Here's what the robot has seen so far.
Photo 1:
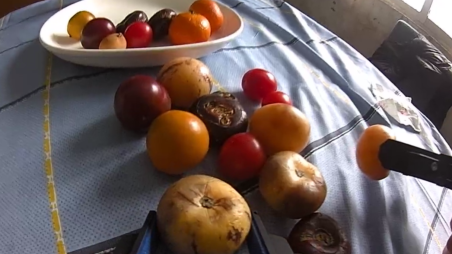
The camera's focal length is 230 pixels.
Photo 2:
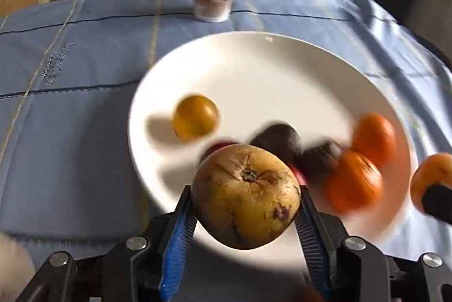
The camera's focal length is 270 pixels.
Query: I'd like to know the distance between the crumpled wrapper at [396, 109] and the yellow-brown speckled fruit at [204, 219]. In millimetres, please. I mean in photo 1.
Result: They're about 333 mm apart.
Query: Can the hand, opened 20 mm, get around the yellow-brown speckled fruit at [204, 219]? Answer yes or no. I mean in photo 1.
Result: No.
